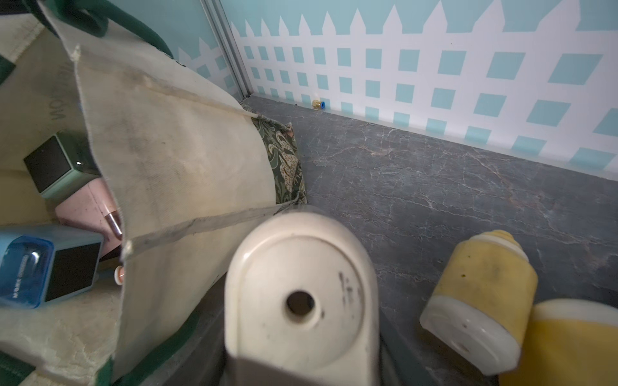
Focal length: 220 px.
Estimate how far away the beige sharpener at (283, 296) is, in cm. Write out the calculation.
True size ≈ 4.9 cm
Edges: (224, 296), (378, 296)
Size in pixels = 378 - 224 = 154 px
Distance = focal length · true size / size in pixels = 220 · 4.9 / 154 = 7.0 cm
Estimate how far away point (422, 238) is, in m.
0.24
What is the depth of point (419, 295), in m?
0.21
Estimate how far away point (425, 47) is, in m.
0.32
